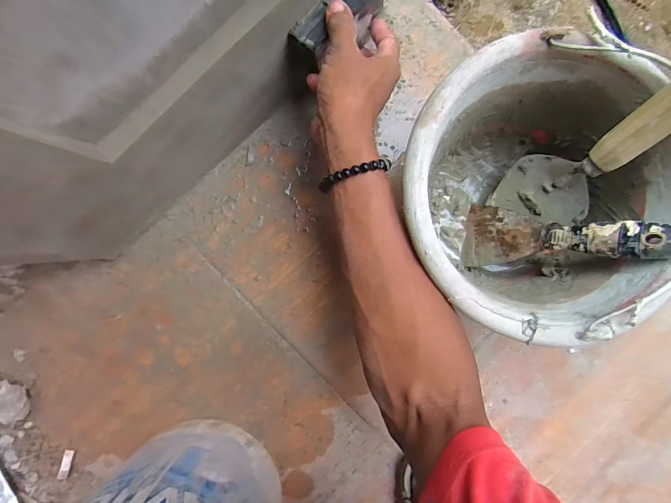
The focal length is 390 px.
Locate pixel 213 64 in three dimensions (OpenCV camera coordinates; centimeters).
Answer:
(-9.4, -14.5, 31.4)

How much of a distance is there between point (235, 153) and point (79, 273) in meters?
0.215

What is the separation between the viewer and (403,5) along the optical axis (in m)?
0.451

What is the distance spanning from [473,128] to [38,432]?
574 mm

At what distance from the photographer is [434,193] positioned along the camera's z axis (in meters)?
0.446

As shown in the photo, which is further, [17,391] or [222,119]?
[17,391]

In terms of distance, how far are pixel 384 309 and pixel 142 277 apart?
29.4 cm

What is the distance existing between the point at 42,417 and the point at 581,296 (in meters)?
0.570

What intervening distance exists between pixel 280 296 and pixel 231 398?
127 millimetres

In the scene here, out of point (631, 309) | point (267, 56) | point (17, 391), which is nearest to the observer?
point (631, 309)

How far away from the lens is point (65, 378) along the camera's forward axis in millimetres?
453

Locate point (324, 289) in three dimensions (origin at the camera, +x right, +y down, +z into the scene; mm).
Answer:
(-11, 43, 450)

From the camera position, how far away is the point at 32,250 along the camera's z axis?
33.1 centimetres

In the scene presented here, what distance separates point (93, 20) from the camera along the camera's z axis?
0.225m

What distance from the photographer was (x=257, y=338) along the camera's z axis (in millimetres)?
454

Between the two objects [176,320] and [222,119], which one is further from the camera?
[176,320]

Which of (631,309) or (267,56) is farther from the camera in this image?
(267,56)

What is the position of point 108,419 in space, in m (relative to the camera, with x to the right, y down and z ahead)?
(-0.248, 0.185, 0.456)

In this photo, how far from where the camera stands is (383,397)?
0.309 metres

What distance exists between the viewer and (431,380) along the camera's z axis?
0.947 ft

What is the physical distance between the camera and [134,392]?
17.93 inches

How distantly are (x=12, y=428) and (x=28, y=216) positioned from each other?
294mm

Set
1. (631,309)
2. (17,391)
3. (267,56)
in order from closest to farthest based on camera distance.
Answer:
(631,309), (267,56), (17,391)
